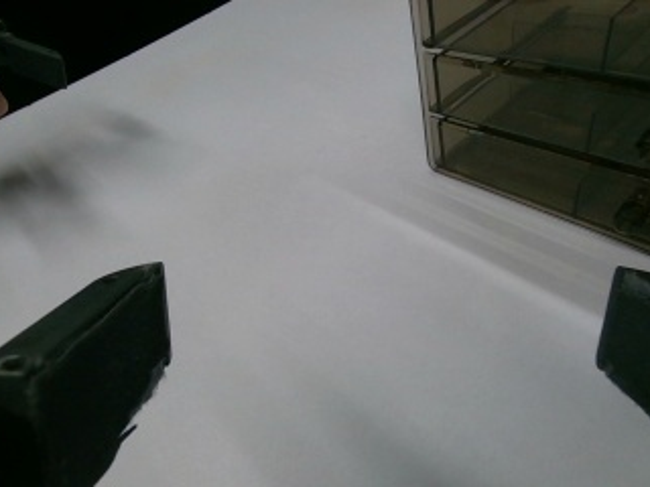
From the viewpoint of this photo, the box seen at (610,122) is 15.6 centimetres away.
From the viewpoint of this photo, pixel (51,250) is 29.8 centimetres away.
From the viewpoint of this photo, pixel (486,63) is 18.0 centimetres away.
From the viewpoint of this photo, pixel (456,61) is 19.0 centimetres away.
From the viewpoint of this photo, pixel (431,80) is 20.6 centimetres away.
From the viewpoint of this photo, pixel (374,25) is 41.6 centimetres away.
